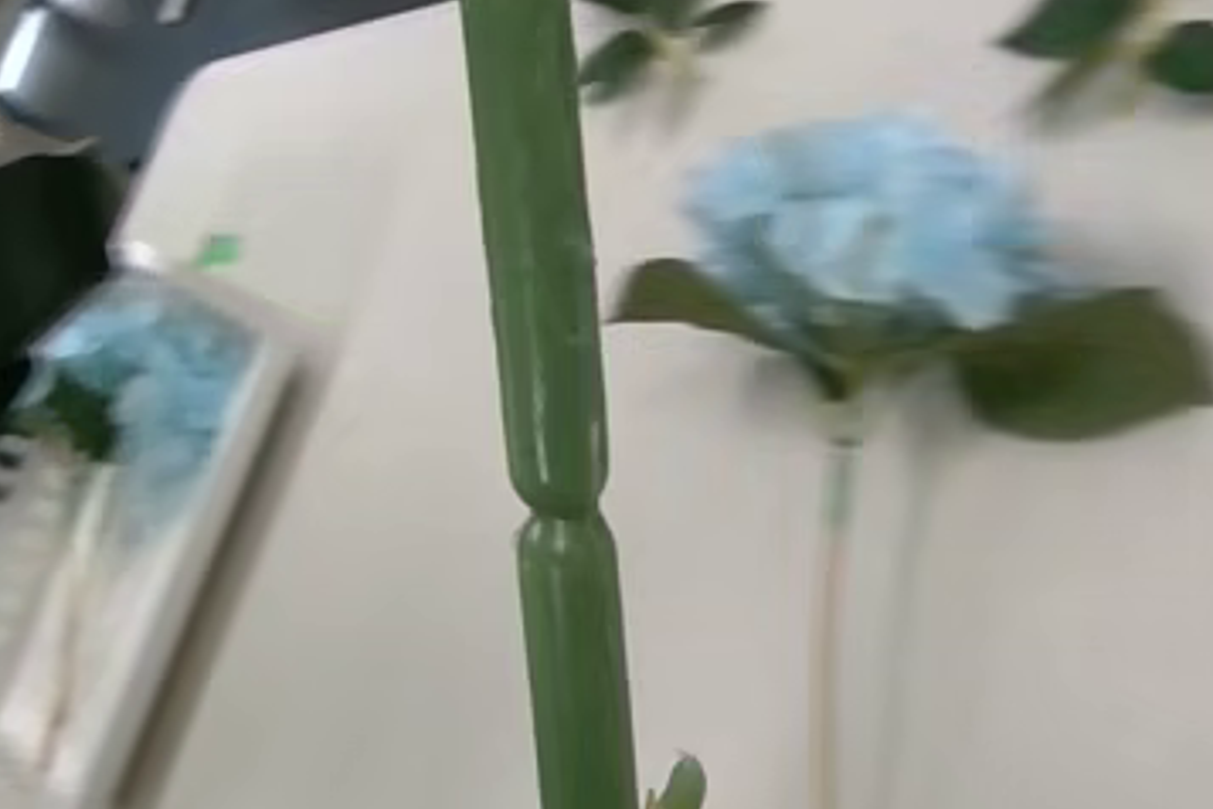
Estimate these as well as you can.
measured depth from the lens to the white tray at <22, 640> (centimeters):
99.8
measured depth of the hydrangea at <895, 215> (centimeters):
42.8
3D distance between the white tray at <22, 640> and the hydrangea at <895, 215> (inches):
31.4
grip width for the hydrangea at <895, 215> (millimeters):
66
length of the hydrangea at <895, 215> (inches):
4.7
